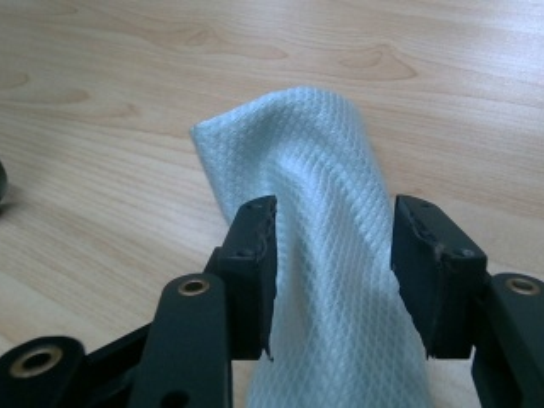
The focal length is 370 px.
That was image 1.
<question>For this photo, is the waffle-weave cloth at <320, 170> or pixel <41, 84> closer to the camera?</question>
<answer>waffle-weave cloth at <320, 170></answer>
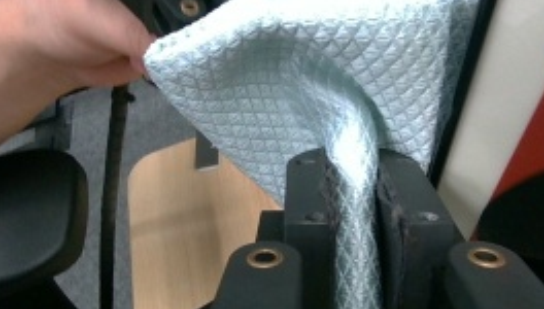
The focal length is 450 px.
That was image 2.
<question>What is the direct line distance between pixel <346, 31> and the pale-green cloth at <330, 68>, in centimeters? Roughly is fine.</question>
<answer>1</answer>
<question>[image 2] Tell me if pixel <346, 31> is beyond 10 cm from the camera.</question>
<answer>No.</answer>
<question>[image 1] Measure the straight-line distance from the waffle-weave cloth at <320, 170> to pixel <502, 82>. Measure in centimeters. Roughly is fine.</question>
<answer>10</answer>
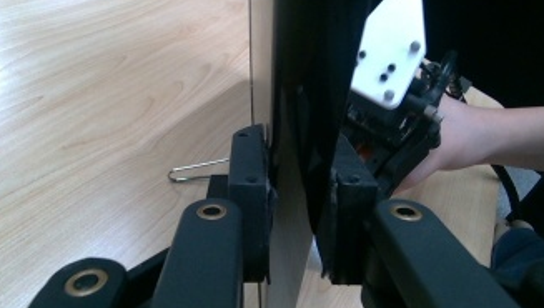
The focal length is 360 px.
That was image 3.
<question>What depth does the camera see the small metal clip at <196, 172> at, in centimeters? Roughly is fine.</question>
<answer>31</answer>
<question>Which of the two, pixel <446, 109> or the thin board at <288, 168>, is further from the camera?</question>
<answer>pixel <446, 109></answer>
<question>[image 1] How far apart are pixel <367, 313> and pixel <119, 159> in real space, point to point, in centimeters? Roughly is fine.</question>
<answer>14</answer>
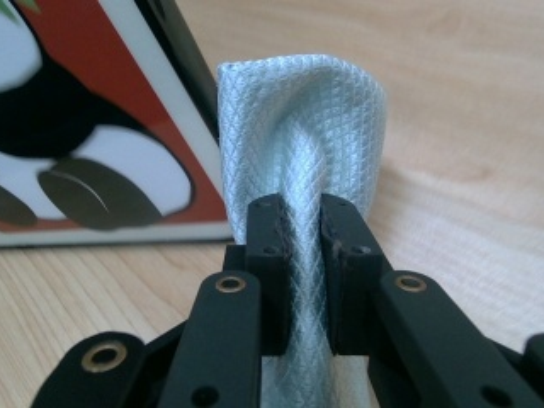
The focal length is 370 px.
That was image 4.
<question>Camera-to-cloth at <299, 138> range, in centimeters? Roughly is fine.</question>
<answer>10</answer>
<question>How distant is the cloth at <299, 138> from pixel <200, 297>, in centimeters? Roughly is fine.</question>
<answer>5</answer>
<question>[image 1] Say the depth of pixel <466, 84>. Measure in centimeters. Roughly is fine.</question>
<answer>16</answer>
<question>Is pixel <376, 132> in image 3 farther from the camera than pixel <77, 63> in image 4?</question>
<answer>Yes.</answer>
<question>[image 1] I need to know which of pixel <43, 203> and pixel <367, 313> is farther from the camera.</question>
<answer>pixel <43, 203></answer>
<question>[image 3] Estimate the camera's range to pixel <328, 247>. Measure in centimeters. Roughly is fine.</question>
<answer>9</answer>
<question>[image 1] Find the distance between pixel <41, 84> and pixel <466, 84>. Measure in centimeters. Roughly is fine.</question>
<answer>23</answer>
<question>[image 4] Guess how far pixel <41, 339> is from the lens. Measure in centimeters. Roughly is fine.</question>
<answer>18</answer>
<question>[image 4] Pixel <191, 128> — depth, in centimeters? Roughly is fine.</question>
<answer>10</answer>
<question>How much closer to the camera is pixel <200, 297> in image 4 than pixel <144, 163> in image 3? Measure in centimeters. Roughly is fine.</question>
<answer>23</answer>
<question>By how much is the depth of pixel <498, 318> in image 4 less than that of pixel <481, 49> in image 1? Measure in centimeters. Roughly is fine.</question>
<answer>5</answer>
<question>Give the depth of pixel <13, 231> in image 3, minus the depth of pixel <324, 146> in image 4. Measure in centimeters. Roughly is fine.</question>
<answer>13</answer>
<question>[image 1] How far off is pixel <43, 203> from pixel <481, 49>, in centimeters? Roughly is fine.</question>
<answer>22</answer>
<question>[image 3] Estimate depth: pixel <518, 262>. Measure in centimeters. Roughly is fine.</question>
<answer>34</answer>
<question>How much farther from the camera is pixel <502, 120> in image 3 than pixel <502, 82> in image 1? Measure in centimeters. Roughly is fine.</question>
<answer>15</answer>
